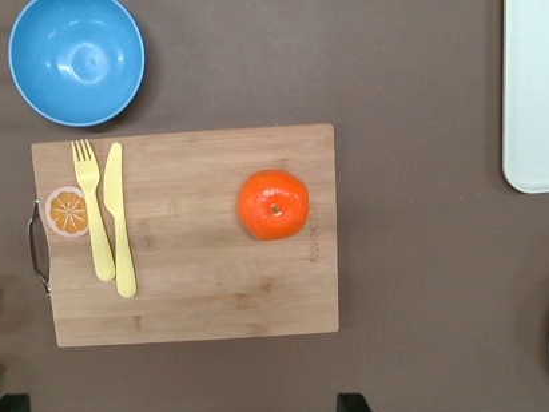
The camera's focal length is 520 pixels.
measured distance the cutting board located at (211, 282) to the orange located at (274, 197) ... 13.7 cm
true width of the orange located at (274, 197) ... 7.0 cm
